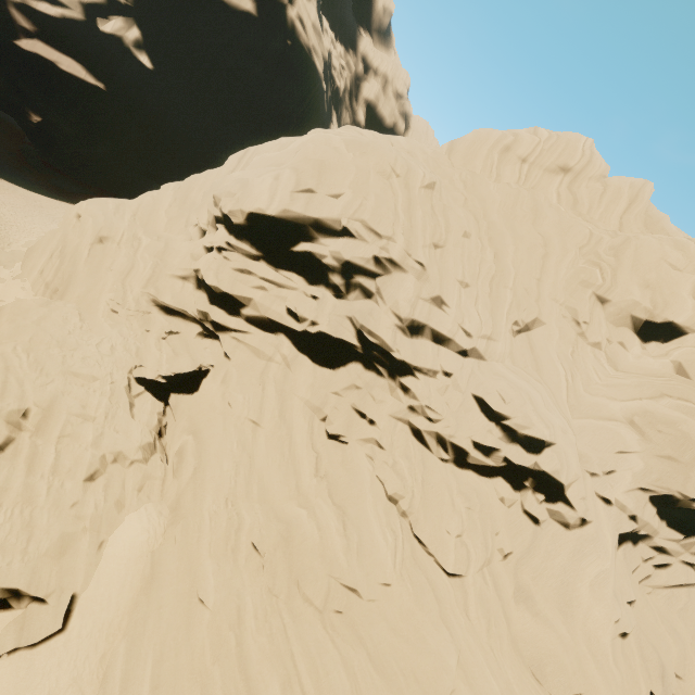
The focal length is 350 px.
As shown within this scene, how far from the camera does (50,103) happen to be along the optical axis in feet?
129

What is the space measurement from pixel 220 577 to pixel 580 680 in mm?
14568

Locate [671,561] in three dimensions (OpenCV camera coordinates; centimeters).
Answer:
(1494, 988, 1602)

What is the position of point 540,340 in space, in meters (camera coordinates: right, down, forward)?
(11.12, -0.41, 20.05)

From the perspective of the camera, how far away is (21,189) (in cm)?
3762

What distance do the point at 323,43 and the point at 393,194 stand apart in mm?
52723

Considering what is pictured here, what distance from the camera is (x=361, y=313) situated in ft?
56.3

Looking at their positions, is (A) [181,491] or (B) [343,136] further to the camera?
(B) [343,136]

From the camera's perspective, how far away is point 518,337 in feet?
65.2

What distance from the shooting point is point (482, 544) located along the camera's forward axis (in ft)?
52.2

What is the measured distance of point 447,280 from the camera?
58.1ft

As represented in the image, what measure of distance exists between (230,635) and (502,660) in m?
10.7

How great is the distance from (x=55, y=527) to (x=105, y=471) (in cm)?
255

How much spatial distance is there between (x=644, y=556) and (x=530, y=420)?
839cm

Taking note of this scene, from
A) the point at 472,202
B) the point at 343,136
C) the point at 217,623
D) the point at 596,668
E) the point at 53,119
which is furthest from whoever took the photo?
the point at 53,119

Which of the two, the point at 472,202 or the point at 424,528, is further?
the point at 472,202

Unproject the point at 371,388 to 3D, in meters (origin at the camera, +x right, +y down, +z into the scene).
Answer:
(1.27, 2.12, 18.06)

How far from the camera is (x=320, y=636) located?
12641 millimetres

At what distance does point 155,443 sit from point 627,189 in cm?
3427

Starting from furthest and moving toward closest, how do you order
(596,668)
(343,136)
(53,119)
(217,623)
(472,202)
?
(53,119) > (472,202) > (343,136) > (596,668) > (217,623)

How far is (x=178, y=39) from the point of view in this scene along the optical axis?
1623 inches

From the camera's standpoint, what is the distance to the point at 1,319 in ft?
53.5

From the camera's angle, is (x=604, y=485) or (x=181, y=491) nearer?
(x=181, y=491)
